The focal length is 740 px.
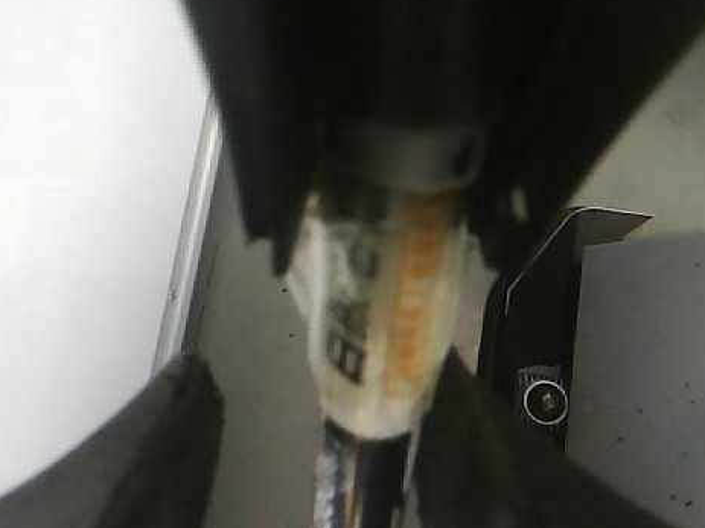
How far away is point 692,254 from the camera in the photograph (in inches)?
27.19

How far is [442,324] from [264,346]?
3.332ft

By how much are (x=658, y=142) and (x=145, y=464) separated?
3.837 ft

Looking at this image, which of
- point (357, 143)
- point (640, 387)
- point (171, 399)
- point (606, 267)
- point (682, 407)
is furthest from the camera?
point (606, 267)

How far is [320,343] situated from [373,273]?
0.020 meters

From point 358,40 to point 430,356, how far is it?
50 millimetres

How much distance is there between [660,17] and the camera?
57mm

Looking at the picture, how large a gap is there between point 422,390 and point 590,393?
77.1 cm

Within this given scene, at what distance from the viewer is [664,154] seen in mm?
1130

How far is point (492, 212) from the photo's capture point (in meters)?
0.079

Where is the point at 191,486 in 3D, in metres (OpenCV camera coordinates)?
(-0.021, 0.029, 0.097)

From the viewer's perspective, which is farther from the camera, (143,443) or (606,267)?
(606,267)

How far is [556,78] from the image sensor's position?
6.4 centimetres

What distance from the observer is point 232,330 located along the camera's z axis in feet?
3.627

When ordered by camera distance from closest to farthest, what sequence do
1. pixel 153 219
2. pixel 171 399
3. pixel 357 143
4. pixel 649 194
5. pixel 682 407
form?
pixel 357 143 < pixel 171 399 < pixel 153 219 < pixel 682 407 < pixel 649 194

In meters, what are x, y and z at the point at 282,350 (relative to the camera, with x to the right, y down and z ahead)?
(-0.103, 0.127, 1.096)

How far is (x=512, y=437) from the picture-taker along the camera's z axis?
9.7 cm

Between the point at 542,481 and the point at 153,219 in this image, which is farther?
the point at 153,219

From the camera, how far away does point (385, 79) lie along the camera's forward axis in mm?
68

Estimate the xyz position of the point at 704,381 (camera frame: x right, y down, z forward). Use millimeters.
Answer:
(291, 96, 644)

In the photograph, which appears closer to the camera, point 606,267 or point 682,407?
point 682,407

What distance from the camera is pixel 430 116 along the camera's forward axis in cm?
6.9
